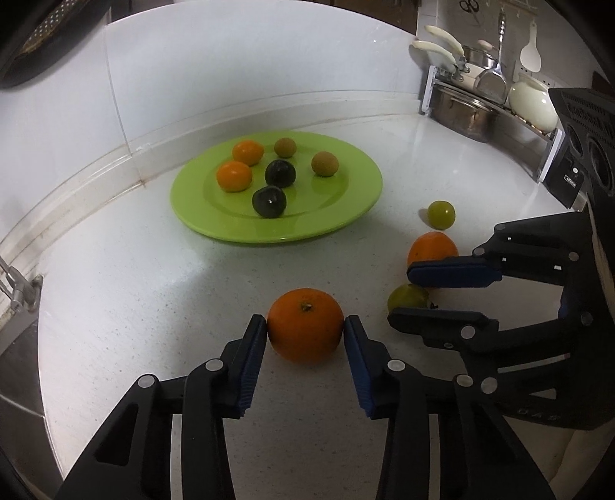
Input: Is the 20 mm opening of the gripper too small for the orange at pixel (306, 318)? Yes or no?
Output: Yes.
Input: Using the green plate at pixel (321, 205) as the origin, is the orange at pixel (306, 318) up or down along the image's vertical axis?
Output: Down.
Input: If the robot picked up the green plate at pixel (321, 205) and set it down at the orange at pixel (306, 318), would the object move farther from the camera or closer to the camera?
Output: Closer.
